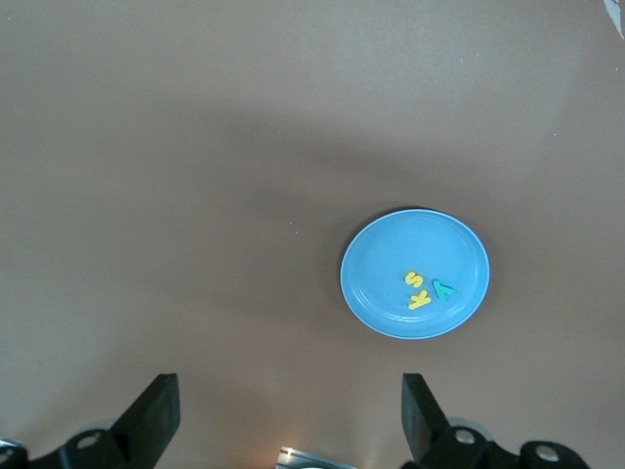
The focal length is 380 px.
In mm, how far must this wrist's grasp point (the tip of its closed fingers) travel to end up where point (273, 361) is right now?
485

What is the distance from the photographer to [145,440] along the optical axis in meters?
0.121

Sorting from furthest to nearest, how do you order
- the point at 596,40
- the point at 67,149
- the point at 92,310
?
1. the point at 92,310
2. the point at 67,149
3. the point at 596,40

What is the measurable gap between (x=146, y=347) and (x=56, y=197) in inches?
11.03

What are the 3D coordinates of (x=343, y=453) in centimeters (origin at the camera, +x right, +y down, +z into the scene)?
(5.1, 39.5, 69.0)

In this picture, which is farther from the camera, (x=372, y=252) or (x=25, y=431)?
(x=25, y=431)

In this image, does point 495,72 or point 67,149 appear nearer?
point 495,72

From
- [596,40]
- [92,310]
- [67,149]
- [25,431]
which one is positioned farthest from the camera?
[25,431]

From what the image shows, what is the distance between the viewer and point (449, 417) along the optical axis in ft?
2.061

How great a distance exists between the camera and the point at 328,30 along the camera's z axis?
16.93 inches

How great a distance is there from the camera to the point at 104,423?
740 mm

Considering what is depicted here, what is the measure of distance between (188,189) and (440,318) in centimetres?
40.1

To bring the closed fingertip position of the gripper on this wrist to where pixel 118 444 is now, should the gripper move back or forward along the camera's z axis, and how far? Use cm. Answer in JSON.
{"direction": "back", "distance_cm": 5.8}

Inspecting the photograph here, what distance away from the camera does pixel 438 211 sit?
0.474m

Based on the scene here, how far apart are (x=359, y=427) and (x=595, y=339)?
39.4 cm

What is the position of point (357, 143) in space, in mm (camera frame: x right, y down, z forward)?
(53, -120, 475)

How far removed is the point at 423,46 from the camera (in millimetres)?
425

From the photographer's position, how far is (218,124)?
487 mm

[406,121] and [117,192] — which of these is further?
[117,192]

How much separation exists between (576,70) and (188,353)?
0.671 m

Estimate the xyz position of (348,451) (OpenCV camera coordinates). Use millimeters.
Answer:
(60, 390, 687)

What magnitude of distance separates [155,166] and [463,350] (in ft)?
1.719

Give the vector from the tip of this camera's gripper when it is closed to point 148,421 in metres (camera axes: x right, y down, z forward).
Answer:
(-0.044, -0.003, -0.042)

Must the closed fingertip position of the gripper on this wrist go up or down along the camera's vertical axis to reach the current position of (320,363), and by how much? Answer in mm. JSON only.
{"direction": "down", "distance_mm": 142}

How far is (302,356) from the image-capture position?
0.615 meters

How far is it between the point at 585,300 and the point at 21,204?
0.831 meters

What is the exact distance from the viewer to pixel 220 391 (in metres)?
0.666
